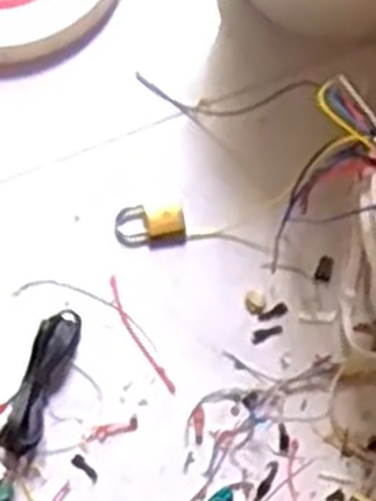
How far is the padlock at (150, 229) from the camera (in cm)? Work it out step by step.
Edge pixels: (114, 227), (186, 224)
Actual size ≈ 6.1 cm
Size in the image = √((186 - 114)² + (227 - 224)²) = 72 px
Focal length ≈ 1050 px
Distance from the camera = focal length · actual size / size in the image = 1050 · 6.1 / 72 = 89.0 cm
